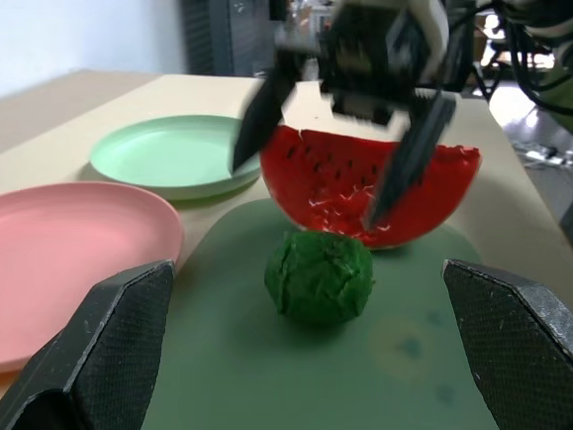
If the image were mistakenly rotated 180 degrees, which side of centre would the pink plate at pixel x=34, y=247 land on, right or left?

right

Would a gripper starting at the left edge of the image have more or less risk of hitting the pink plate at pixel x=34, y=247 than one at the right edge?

more

